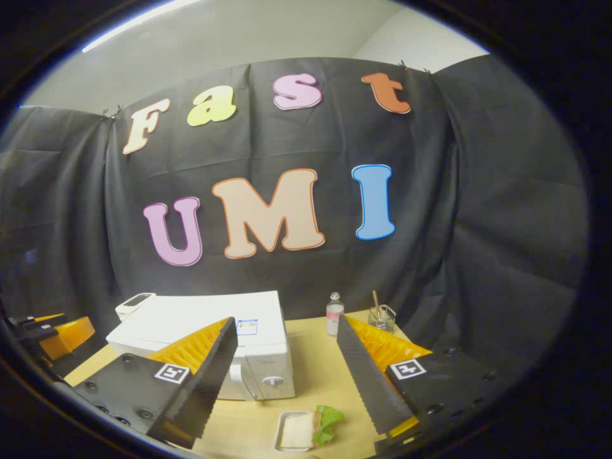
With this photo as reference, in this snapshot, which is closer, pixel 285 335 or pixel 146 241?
pixel 285 335

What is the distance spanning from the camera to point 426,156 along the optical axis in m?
0.65

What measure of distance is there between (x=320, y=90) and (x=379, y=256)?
2.488ft

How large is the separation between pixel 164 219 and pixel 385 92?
3.500 feet

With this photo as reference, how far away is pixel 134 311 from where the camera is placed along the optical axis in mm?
369

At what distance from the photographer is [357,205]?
27.08 inches

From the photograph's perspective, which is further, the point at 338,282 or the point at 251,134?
the point at 338,282

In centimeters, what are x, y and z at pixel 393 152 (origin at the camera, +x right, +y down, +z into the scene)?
(33.1, -32.1, 66.0)

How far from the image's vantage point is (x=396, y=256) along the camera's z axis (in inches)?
28.37

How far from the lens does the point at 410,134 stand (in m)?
0.65

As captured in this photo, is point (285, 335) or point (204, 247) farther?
point (204, 247)

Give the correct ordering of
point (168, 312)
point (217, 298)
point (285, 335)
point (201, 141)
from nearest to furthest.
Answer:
point (285, 335)
point (168, 312)
point (217, 298)
point (201, 141)

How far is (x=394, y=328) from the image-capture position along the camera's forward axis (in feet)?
1.98

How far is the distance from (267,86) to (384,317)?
1036 mm

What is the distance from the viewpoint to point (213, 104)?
0.58 m

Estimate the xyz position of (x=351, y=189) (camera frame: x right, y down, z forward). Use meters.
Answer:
(0.157, -0.156, 0.676)

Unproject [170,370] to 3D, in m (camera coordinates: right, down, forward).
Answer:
(-0.057, 0.070, 0.053)

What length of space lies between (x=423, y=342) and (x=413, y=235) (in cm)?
67.0

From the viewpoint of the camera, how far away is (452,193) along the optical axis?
2.159ft

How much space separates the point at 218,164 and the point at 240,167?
84mm

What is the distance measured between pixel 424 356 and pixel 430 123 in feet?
3.05

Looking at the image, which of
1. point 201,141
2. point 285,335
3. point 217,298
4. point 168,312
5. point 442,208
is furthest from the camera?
point 442,208

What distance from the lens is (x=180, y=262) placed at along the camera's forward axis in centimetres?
67.1
